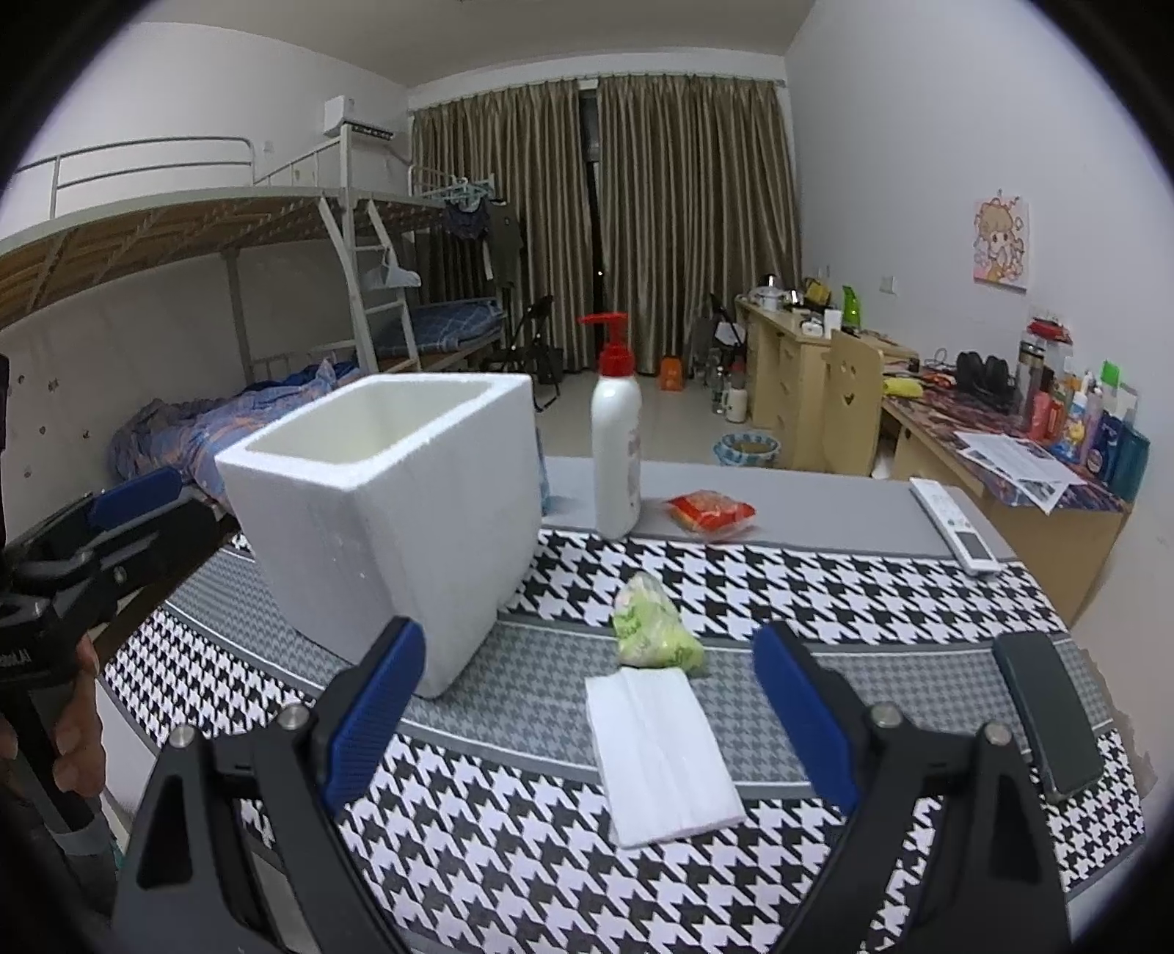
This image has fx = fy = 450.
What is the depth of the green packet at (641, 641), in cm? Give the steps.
True size ≈ 4.9 cm
Edges: (617, 658), (680, 615)
Size in pixels = sqrt((680 - 617)^2 + (658 - 615)^2) = 76 px
Distance from the camera = focal length * true size / size in pixels = 450 * 4.9 / 76 = 29.0 cm
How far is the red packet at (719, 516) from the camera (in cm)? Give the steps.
True size ≈ 8.2 cm
Edges: (668, 501), (748, 525)
Size in pixels = sqrt((748 - 668)^2 + (525 - 501)^2) = 84 px
Distance from the camera = focal length * true size / size in pixels = 450 * 8.2 / 84 = 43.9 cm
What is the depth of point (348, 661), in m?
0.287
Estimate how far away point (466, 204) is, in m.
2.490
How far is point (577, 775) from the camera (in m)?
0.217
